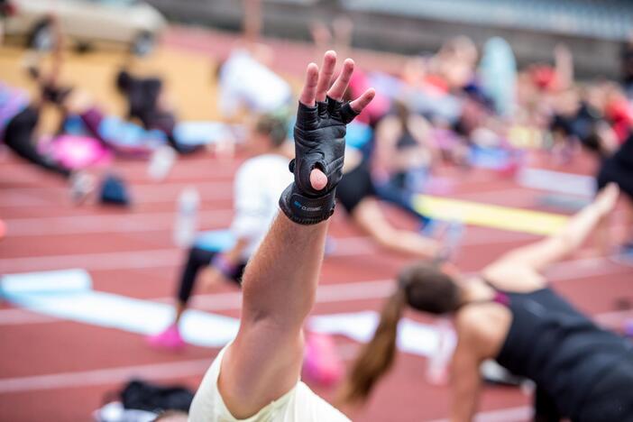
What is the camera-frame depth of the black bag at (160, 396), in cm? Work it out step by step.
Edge pixels: (118, 392), (191, 401)
Physical size parallel to the image plane ≈ 31.9 cm
Apparent size = √((191 − 118)² + (401 − 392)²) = 74 px
Focal length ≈ 840 px
Distance = focal length × physical size ÷ apparent size = 840 × 31.9 ÷ 74 = 362.1 cm
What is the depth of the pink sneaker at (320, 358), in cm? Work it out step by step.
Edge pixels: (322, 333), (322, 386)
Physical size parallel to the image plane ≈ 33.5 cm
Apparent size = 386 − 333 = 53 px
Distance = focal length × physical size ÷ apparent size = 840 × 33.5 ÷ 53 = 530.9 cm
